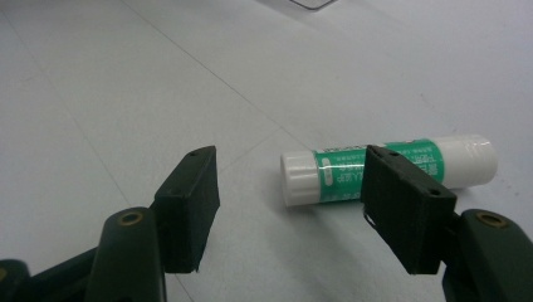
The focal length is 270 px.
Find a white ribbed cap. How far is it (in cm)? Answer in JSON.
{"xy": [301, 184], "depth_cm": 12.1}
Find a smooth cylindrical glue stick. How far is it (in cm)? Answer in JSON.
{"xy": [321, 173], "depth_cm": 12.1}
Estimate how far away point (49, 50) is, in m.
0.219
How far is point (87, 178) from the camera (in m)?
0.150
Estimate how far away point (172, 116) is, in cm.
17.5
